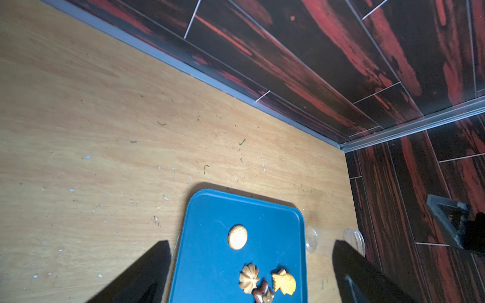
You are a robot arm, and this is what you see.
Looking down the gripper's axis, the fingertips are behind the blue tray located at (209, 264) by 11.3 centimeters.
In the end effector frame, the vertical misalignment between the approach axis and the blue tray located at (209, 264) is 19.7 centimeters down.
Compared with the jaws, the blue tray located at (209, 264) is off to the left.
